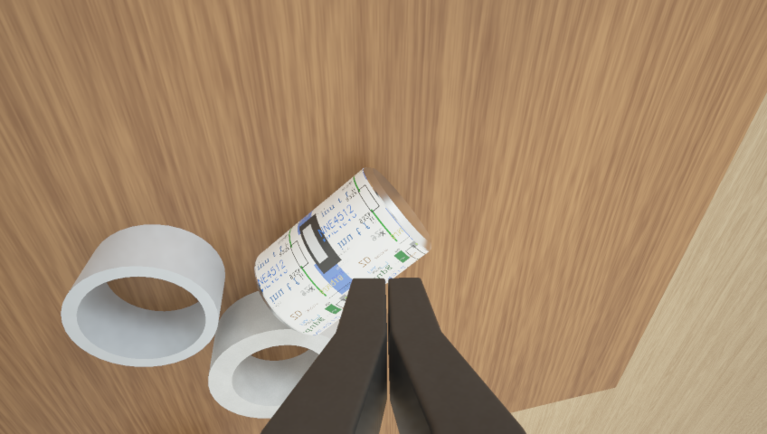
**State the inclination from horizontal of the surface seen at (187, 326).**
90°

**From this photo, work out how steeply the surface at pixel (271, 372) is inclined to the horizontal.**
90°

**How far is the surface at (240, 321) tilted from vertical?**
0°

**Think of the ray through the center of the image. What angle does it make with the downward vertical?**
35°

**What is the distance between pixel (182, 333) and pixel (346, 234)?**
162 millimetres

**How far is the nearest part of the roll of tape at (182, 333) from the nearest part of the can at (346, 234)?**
30 millimetres

